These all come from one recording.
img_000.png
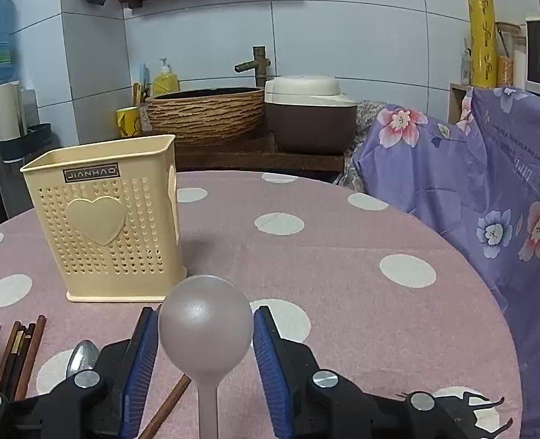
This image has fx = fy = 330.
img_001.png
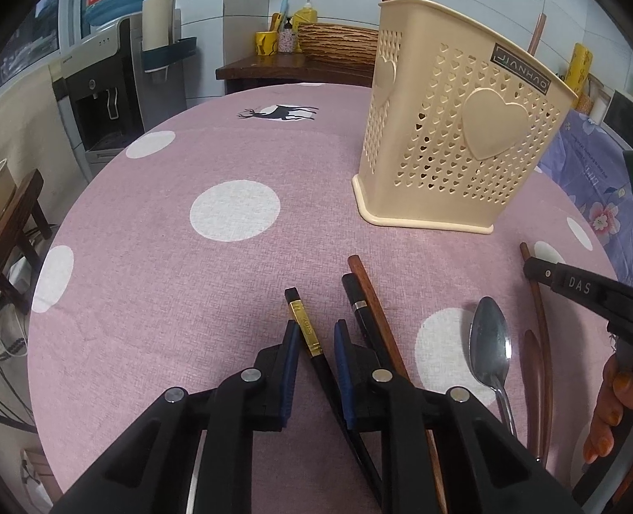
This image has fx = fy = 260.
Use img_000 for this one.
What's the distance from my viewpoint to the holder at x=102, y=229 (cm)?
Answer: 27.3cm.
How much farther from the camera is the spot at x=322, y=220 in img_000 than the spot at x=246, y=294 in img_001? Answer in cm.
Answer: 34.7cm.
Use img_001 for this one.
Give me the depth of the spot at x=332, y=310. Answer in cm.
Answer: 13.8cm.
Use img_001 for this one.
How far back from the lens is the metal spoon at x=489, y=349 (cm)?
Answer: 11.1cm.
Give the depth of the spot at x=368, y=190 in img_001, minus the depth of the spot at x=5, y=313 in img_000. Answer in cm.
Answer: -9.3cm.
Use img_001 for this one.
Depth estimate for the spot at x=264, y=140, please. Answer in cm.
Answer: 25.0cm.
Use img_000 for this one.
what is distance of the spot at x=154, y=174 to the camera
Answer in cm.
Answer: 25.8cm.
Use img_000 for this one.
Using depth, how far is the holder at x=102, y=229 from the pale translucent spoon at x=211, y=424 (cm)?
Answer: 22.6cm.
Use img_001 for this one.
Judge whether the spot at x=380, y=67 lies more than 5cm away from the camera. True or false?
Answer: True.
